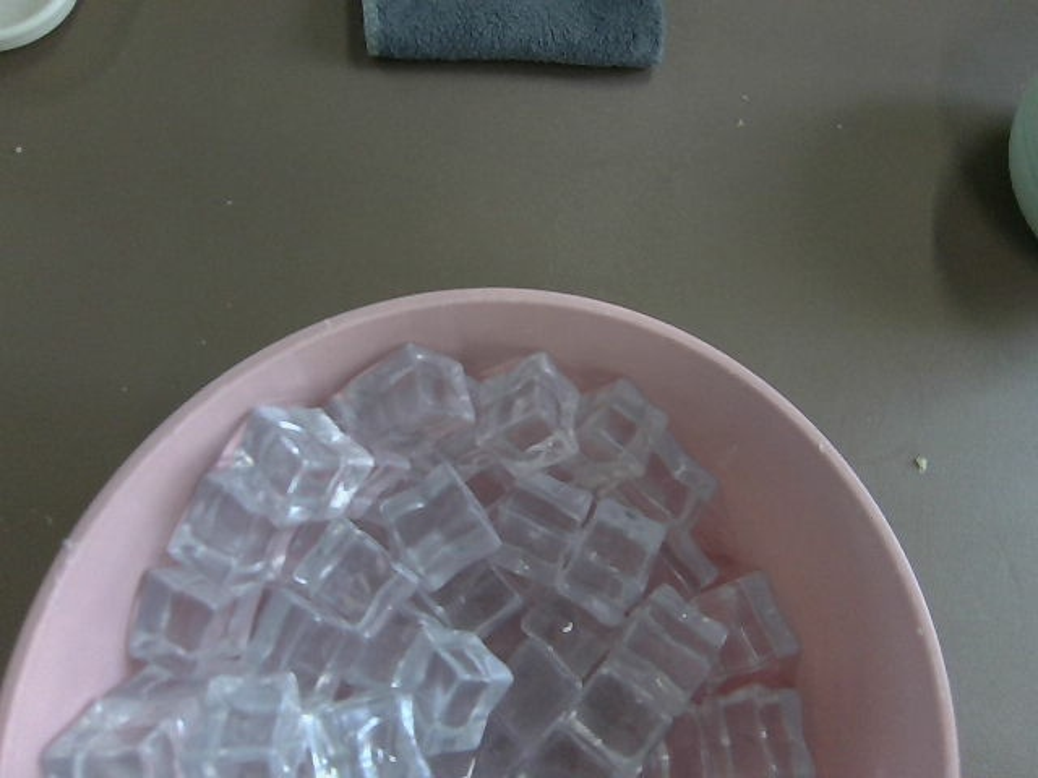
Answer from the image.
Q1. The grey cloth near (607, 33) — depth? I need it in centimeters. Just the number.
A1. 30.4

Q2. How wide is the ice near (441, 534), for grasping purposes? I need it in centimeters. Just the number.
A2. 2.6

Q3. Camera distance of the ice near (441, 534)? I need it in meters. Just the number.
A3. 0.203

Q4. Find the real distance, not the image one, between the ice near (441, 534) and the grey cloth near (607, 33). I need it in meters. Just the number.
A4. 0.217

